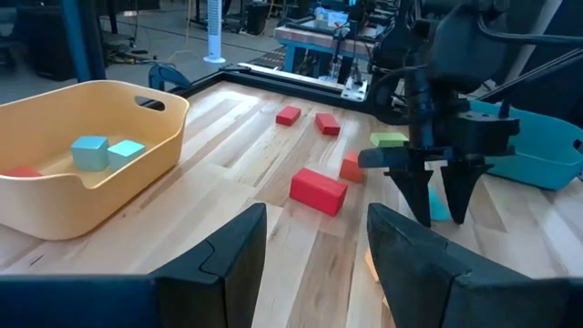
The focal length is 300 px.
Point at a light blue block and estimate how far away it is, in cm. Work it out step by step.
Location: (89, 146)
Edge pixels: (89, 136), (89, 170)
Size in the image = 170 - 136 = 34 px
Physical size: about 4.1 cm
Distance from the camera = focal length * physical size / size in the image = 300 * 4.1 / 34 = 36.2 cm
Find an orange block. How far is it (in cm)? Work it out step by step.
Location: (351, 172)
Edge pixels: (350, 179), (356, 153)
Size in the image = sqrt((356 - 350)^2 + (179 - 153)^2) = 27 px
Physical size: about 3.8 cm
Distance from the camera = focal length * physical size / size in the image = 300 * 3.8 / 27 = 42.2 cm
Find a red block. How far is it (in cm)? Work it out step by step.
Location: (316, 190)
Edge pixels: (291, 180), (343, 201)
Size in the image = sqrt((343 - 291)^2 + (201 - 180)^2) = 56 px
Physical size: about 6.3 cm
Distance from the camera = focal length * physical size / size in the image = 300 * 6.3 / 56 = 33.8 cm
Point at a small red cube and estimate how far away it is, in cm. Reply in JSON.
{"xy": [329, 127], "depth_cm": 51.8}
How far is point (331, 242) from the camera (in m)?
0.304
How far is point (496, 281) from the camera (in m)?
0.056
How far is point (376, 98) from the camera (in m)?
0.622
